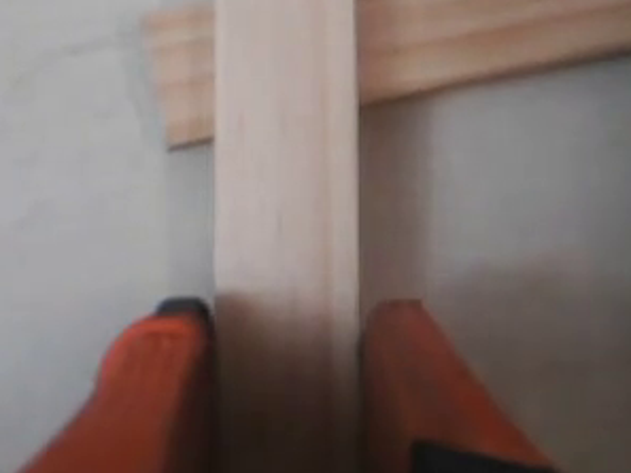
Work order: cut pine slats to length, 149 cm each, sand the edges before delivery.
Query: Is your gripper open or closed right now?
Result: Partly open, around a piece
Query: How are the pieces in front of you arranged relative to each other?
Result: One wooden strip lies across the top of another wooden strip, which rests on the pale surface.
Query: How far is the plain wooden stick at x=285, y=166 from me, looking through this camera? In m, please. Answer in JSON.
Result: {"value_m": 0.121}
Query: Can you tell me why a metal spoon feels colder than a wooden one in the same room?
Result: Metal conducts heat away from the hand faster than wood does, so it feels colder at the same temperature.
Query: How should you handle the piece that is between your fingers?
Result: Keep a firm, even grip on its sides and move it slowly so it doesn't twist or knock anything nearby.
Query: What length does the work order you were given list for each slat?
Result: 149 cm
